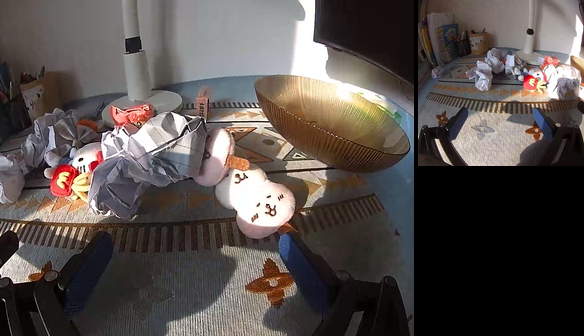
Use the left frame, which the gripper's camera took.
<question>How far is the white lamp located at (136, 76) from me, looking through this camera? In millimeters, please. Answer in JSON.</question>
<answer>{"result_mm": 335}</answer>
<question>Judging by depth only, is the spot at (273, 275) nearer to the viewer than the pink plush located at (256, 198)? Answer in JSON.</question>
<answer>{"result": true}</answer>
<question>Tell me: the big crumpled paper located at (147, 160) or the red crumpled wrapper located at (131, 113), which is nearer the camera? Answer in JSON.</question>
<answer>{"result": "big crumpled paper"}</answer>
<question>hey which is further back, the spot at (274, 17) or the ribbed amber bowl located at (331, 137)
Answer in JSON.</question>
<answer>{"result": "spot at (274, 17)"}</answer>
